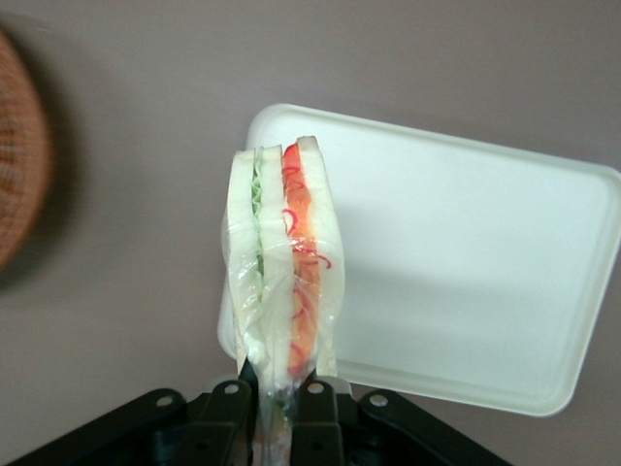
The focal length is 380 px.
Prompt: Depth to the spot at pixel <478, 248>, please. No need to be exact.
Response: The depth is 38 cm.

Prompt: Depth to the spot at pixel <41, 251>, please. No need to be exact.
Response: The depth is 39 cm.

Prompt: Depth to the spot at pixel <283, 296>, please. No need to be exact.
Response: The depth is 13 cm.

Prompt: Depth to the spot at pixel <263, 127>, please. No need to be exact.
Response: The depth is 37 cm.

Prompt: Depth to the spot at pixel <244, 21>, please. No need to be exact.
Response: The depth is 36 cm.

